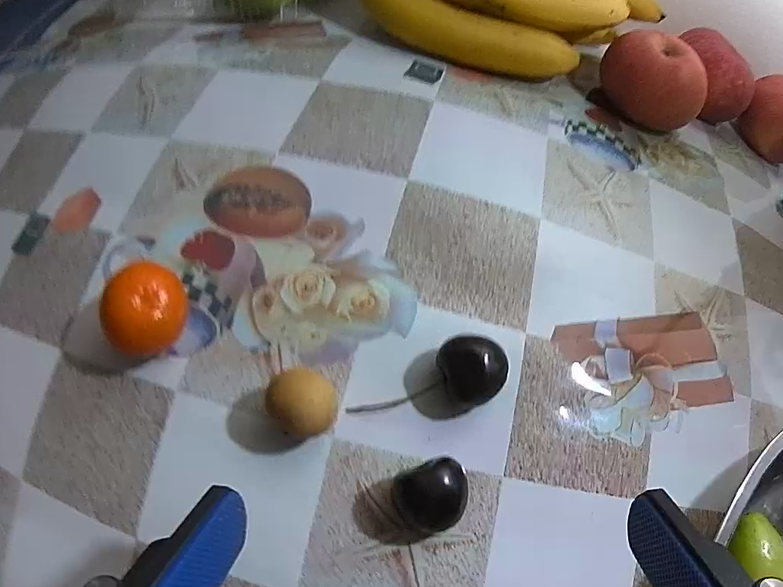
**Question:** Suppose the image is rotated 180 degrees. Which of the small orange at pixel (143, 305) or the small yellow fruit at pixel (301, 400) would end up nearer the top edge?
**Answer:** the small yellow fruit

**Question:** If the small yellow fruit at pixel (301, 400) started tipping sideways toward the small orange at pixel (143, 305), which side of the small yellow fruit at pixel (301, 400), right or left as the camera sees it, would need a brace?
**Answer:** left

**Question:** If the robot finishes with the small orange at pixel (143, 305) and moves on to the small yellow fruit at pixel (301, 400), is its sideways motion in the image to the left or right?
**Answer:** right

